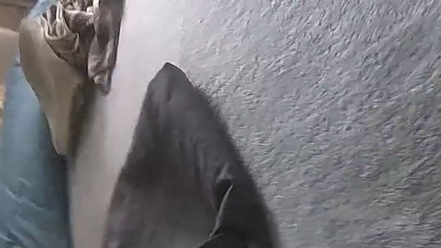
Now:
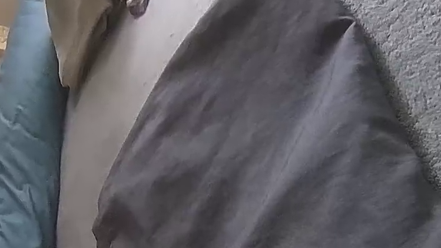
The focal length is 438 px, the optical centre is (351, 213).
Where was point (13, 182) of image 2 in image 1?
out of view
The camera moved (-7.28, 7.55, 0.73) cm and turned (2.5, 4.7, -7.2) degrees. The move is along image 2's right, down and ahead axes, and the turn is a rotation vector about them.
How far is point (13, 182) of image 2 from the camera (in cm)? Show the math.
Same point in image 1: out of view, so can't triangulate
Depth ≈ 58.1 cm
